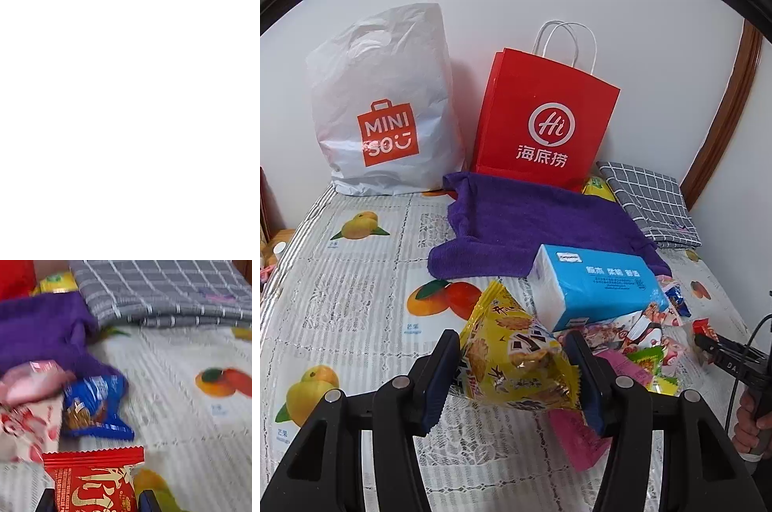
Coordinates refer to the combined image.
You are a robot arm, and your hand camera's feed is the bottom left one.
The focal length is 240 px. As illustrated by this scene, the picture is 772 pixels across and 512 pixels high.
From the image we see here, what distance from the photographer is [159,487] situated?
0.14 m

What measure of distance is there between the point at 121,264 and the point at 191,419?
32.5 cm

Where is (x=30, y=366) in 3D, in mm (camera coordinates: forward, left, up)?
(178, 74, 18)

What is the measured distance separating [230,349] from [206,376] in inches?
3.50

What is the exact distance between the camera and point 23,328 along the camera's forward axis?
1.049ft

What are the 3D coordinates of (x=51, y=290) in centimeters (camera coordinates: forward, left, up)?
(36.4, 11.7, 16.5)

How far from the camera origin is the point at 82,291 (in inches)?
13.07

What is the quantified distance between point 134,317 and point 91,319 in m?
0.07

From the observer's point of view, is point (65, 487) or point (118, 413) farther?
point (118, 413)

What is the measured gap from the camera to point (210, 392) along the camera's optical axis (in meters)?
0.22

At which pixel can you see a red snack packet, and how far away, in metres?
(94, 504), 0.091 metres

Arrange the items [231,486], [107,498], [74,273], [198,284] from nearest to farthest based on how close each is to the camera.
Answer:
1. [107,498]
2. [231,486]
3. [74,273]
4. [198,284]

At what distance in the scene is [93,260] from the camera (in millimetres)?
389

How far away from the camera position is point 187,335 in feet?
1.04

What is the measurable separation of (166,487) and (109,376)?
10.3cm

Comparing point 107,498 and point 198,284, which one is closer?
point 107,498

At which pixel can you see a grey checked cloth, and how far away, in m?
(164, 279), 0.388 m

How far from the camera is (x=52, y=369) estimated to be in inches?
6.82

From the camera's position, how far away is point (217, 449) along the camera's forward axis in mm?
167
